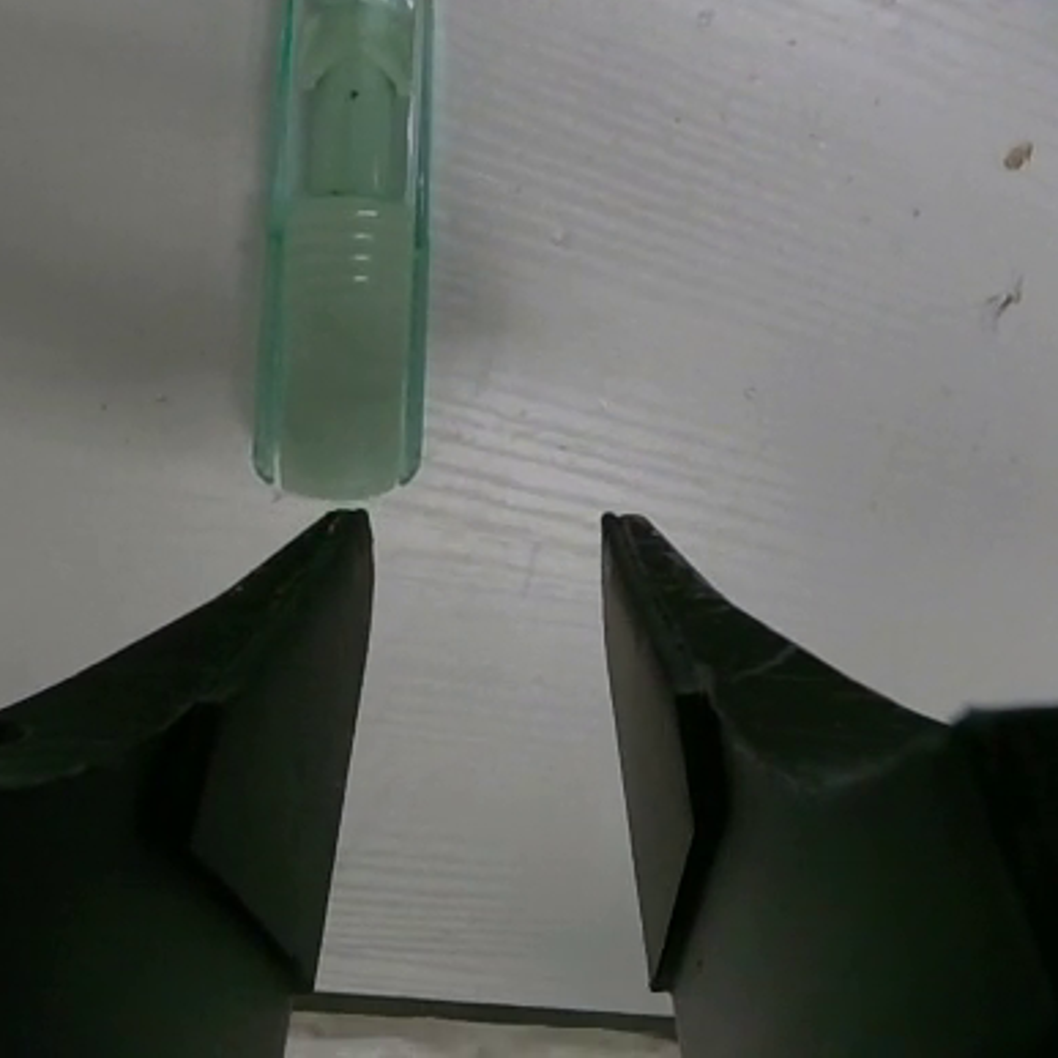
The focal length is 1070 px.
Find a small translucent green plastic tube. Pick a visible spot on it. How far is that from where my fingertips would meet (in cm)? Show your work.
Where the fingertips would meet: at (476, 534), depth ≈ 14.9 cm
Small translucent green plastic tube: at (348, 211), depth ≈ 15.6 cm
Forward = object depth - fingertip depth = 15.6 - 14.9 = 0.7 cm
Right of the fingertips ≈ -1.9 cm
Down from the fingertips ≈ -4.6 cm
Distance = √(forward² + right² + down²) = √(0.7² + (-1.9)² + (-4.6)²) = 5.0 cm
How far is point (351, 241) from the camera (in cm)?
15.7
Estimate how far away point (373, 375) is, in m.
0.164
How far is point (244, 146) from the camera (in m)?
0.161
